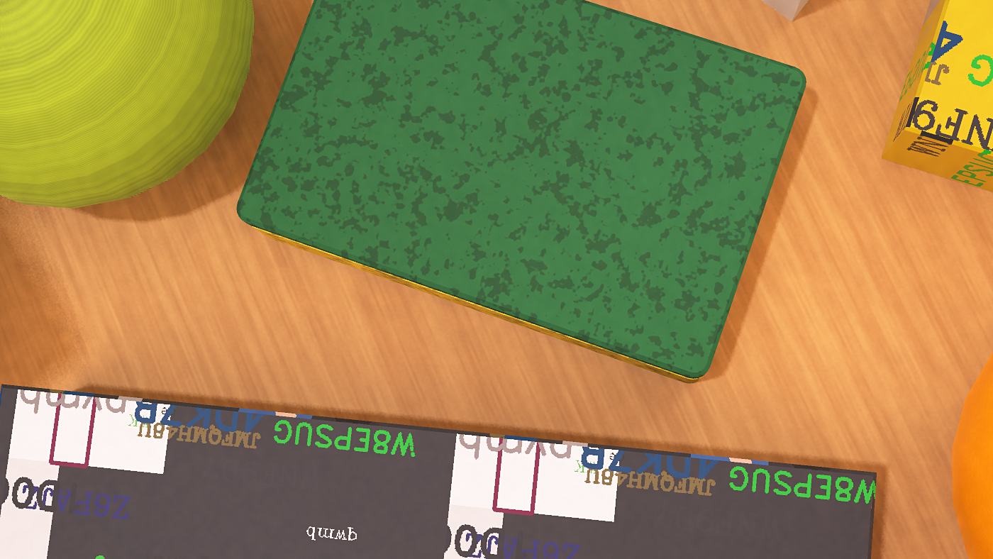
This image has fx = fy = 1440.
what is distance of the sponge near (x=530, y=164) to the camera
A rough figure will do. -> 319 mm
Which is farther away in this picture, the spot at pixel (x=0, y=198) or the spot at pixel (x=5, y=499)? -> the spot at pixel (x=0, y=198)
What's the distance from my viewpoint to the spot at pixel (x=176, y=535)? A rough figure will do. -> 303 mm
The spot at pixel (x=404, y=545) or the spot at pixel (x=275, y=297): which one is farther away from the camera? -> the spot at pixel (x=275, y=297)
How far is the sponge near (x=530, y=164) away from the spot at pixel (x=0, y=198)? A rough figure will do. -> 136 mm
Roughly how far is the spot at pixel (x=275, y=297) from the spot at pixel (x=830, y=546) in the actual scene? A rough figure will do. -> 143 mm
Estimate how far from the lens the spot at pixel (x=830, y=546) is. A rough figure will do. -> 292 mm
